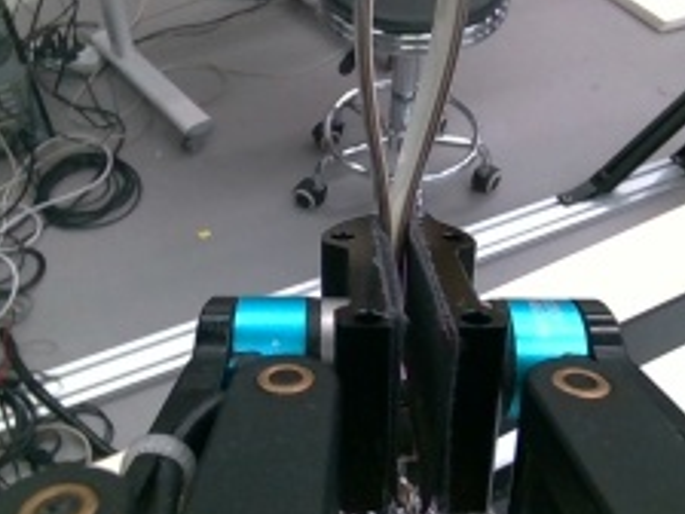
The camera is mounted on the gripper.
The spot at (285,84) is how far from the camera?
approximately 172.0cm

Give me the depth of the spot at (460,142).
approximately 147.9cm

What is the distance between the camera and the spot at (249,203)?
approximately 140.8cm

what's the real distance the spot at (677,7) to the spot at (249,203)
approximately 143.5cm

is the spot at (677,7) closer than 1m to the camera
no

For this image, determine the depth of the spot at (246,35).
approximately 188.6cm

